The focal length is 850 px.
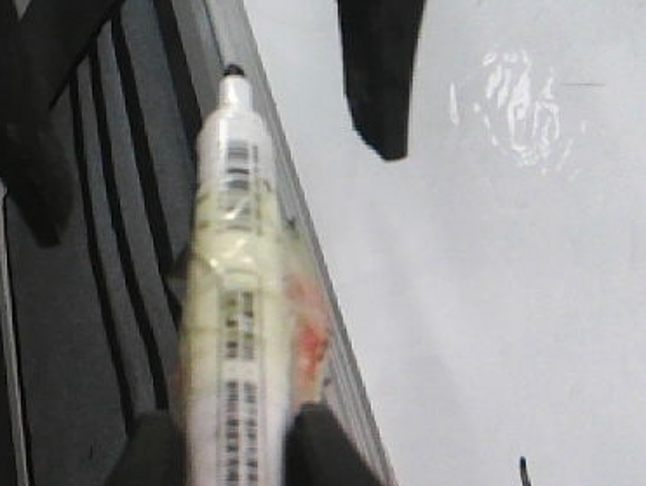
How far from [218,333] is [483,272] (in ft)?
0.799

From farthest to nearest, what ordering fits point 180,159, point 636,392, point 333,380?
1. point 180,159
2. point 333,380
3. point 636,392

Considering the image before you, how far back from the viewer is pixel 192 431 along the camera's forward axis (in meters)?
0.104

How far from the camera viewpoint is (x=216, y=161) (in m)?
0.142

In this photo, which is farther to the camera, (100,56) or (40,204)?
(100,56)

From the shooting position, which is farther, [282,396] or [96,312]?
[96,312]

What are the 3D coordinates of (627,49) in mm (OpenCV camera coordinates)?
(120, -76, 354)

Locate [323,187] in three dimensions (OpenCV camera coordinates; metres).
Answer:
(0.000, -0.025, 0.385)

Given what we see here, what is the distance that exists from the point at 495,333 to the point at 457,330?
0.015 metres

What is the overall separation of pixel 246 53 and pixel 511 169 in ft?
0.491

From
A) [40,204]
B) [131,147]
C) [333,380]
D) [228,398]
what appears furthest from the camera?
[131,147]

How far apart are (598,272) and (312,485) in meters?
0.259

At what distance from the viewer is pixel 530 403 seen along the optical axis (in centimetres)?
32.3

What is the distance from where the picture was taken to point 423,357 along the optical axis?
0.343m

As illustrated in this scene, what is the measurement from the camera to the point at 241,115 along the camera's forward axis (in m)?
0.150

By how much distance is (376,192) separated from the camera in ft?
1.227

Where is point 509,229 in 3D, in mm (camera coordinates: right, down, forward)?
(73, -6, 347)

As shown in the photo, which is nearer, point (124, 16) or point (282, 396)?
point (282, 396)

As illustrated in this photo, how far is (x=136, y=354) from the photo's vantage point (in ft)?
1.732

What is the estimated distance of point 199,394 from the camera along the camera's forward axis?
107mm

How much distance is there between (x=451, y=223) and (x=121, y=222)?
0.277 meters

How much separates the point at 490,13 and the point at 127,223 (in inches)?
10.89

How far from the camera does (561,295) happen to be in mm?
331
